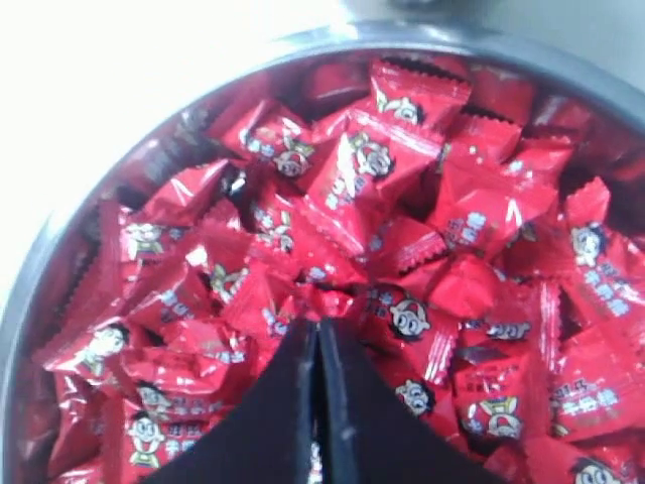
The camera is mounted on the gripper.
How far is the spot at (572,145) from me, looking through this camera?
Roughly 14.6cm from the viewpoint.
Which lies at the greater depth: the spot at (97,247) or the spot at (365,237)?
the spot at (97,247)
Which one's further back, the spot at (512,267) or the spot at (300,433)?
It would be the spot at (512,267).
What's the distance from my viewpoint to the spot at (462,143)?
Its depth is about 15.5cm.
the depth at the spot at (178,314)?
Close to 16.2cm.
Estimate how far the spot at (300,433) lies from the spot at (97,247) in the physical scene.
Estimated: 12.3cm.
